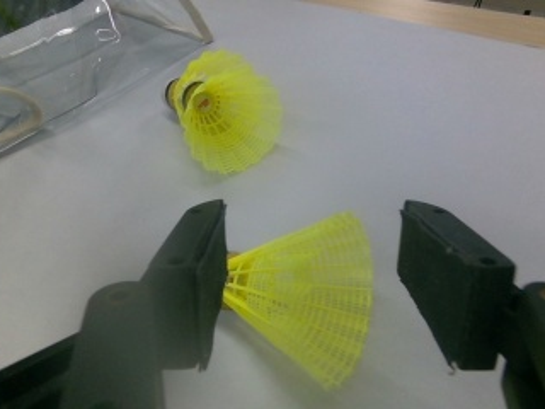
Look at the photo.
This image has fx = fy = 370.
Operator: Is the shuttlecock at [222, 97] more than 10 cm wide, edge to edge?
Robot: No.
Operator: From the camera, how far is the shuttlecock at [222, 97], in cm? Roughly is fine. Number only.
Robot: 26
